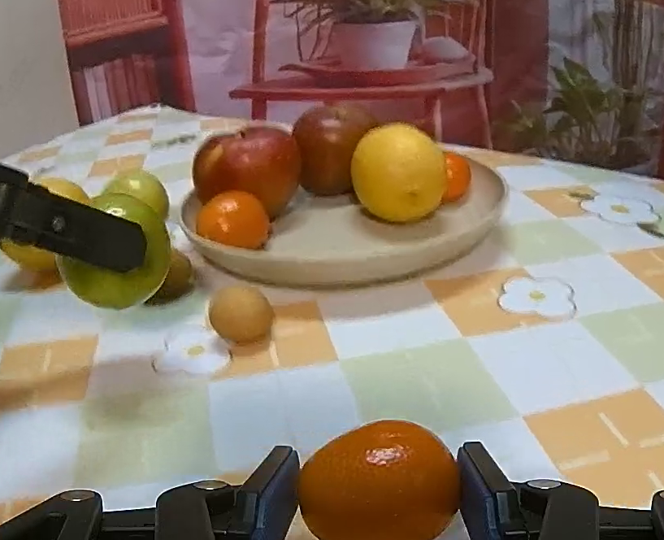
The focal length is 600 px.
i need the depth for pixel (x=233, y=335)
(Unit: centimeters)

26.0 centimetres.

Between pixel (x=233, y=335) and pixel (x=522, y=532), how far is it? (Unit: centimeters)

18.6 centimetres.

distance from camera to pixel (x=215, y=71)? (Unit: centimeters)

96.9 centimetres.

